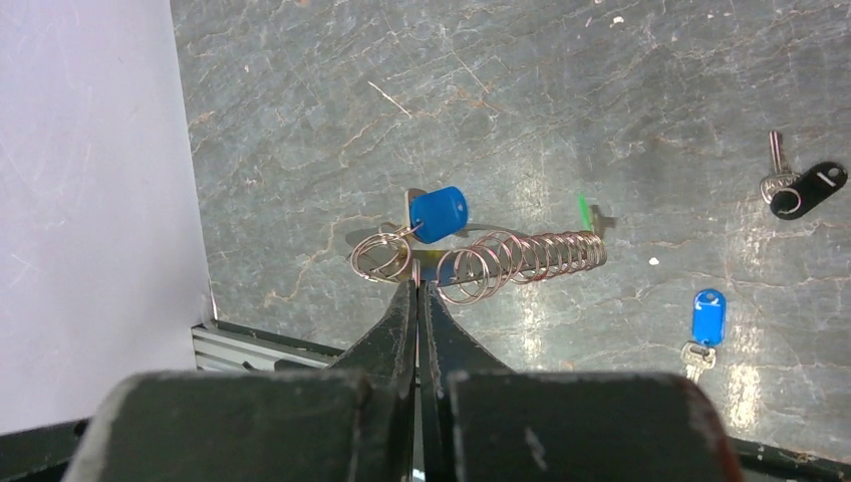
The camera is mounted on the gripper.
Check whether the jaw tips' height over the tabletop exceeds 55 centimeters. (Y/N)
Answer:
N.
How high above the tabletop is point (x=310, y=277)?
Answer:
0.0 centimeters.
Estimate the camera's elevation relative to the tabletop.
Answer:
41.2 centimeters.
